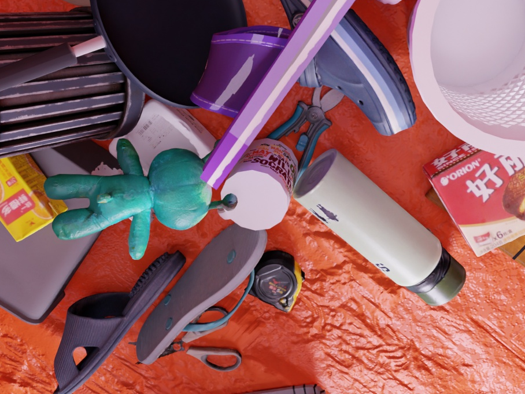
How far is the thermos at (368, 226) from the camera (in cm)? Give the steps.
Opposite edges: (307, 167), (456, 295)
Actual size across the line of sight ≈ 23.8 cm
Size in pixels = √((456 - 307)² + (295 - 167)²) = 196 px
Focal length ≈ 530 px
Distance = focal length × actual size / size in pixels = 530 × 23.8 / 196 = 64.4 cm
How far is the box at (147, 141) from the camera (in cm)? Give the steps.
Opposite edges: (91, 173), (214, 138)
Actual size across the line of sight ≈ 14.8 cm
Size in pixels = √((214 - 91)² + (173 - 138)²) = 128 px
Distance = focal length × actual size / size in pixels = 530 × 14.8 / 128 = 61.3 cm
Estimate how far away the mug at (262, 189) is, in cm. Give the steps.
Opposite edges: (279, 141), (242, 227)
Actual size across the line of sight ≈ 11.0 cm
Size in pixels = √((279 - 242)² + (227 - 141)²) = 94 px
Distance = focal length × actual size / size in pixels = 530 × 11.0 / 94 = 62.0 cm
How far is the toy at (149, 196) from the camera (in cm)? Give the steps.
Opposite edges: (57, 237), (208, 155)
Actual size across the line of sight ≈ 17.7 cm
Size in pixels = √((208 - 57)² + (237 - 155)²) = 172 px
Distance = focal length × actual size / size in pixels = 530 × 17.7 / 172 = 54.5 cm
